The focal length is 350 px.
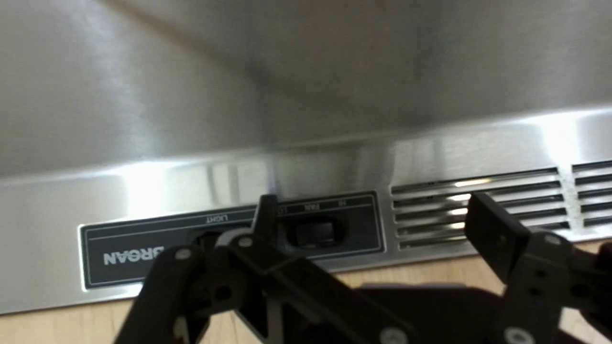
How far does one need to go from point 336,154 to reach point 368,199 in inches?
1.07

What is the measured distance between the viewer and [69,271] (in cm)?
16.9

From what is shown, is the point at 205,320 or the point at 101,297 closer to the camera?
the point at 205,320

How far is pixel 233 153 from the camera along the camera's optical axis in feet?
0.56

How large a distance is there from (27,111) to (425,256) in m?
0.17

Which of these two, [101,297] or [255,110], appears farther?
[101,297]

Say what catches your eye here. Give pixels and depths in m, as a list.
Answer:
- fan switch (314,233): 0.165 m

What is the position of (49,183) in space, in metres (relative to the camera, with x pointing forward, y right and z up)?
(0.170, -0.126, -0.005)

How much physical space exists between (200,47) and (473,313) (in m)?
0.11

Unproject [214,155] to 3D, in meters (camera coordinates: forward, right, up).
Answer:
(0.169, -0.045, 0.008)

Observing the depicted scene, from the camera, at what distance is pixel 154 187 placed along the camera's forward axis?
0.17 meters

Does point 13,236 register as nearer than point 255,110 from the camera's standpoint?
No

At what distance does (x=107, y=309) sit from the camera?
170 millimetres

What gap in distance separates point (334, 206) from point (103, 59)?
0.11 metres

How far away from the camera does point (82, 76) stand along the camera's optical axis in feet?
0.37

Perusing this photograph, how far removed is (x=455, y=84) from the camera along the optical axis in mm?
141

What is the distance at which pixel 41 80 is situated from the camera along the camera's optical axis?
0.11 metres

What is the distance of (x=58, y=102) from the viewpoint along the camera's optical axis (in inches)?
4.88
